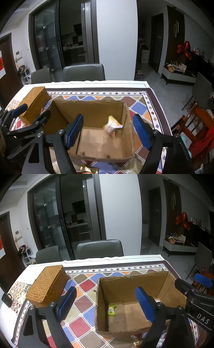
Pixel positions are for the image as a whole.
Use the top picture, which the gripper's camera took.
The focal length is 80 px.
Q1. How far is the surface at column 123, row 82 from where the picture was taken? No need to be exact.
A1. approximately 57 centimeters

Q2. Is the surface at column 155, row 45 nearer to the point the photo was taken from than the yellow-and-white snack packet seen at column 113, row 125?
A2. nope

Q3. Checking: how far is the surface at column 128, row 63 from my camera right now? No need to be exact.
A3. approximately 125 centimeters

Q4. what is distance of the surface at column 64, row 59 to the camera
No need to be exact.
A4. approximately 135 centimeters

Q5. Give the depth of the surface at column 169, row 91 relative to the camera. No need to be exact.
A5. approximately 160 centimeters

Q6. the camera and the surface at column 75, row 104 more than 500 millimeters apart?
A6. nope

